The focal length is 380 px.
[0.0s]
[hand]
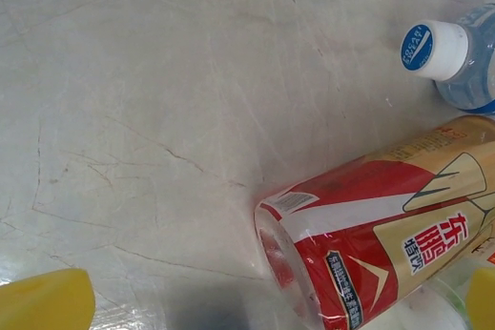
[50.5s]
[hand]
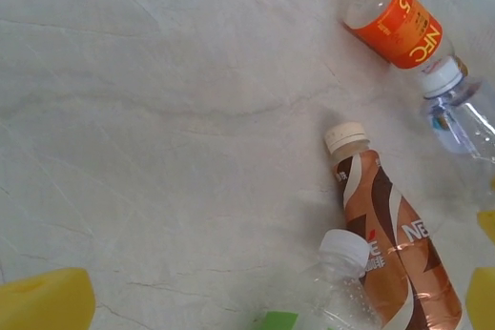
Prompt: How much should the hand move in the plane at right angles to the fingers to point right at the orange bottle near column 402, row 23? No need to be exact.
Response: right by 112 millimetres, then up by 25 millimetres

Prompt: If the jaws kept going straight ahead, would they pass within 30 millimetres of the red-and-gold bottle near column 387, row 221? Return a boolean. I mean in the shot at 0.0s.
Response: false

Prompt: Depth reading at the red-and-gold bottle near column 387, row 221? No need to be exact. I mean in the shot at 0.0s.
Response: 162 millimetres

